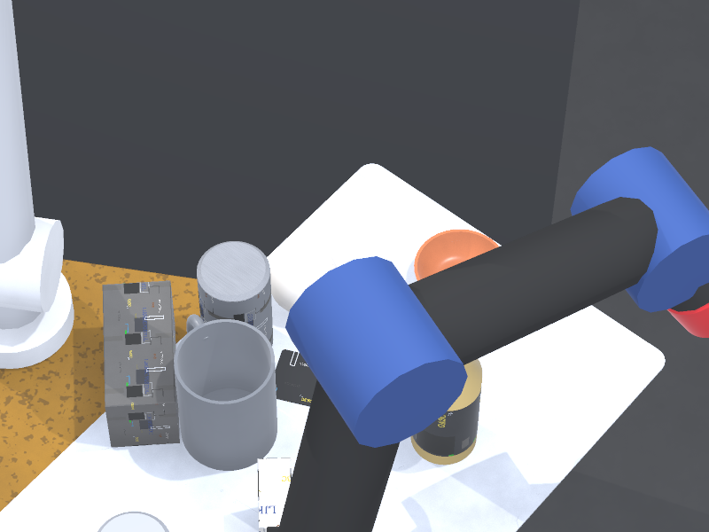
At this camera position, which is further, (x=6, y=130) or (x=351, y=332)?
(x=6, y=130)

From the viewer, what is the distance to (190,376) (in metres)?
2.108

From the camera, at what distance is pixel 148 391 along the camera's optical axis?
2077 millimetres

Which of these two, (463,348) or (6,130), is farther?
(6,130)

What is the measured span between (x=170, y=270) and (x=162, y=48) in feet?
1.391

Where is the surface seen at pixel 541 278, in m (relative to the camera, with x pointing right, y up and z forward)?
(0.130, -0.009, 1.635)

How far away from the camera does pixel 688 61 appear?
3.511 metres

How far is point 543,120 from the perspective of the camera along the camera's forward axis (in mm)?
2509

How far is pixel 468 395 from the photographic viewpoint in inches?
80.01

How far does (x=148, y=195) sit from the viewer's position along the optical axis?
2.748 metres

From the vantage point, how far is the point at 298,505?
65.28 inches

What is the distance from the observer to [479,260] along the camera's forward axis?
1626 mm

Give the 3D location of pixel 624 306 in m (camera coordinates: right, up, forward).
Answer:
(0.376, -0.056, 3.256)

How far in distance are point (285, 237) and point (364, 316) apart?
125.7 cm

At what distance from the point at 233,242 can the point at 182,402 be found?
0.156 metres

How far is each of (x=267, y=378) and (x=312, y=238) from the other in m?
0.261

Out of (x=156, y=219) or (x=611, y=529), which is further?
(x=611, y=529)
